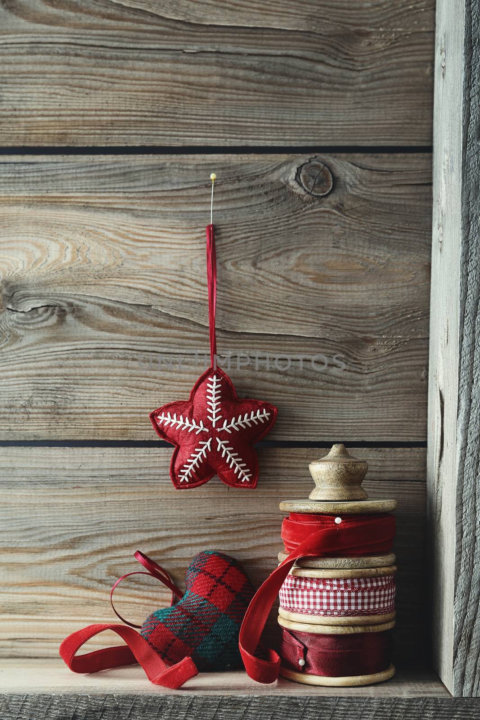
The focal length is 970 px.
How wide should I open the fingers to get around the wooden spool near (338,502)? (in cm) 7.1
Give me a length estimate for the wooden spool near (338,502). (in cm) 15.0
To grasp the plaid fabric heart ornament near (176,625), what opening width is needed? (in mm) 87
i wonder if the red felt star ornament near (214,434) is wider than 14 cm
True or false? false
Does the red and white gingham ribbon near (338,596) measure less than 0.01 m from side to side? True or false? false
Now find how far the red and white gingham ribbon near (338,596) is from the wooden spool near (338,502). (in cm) 5.6
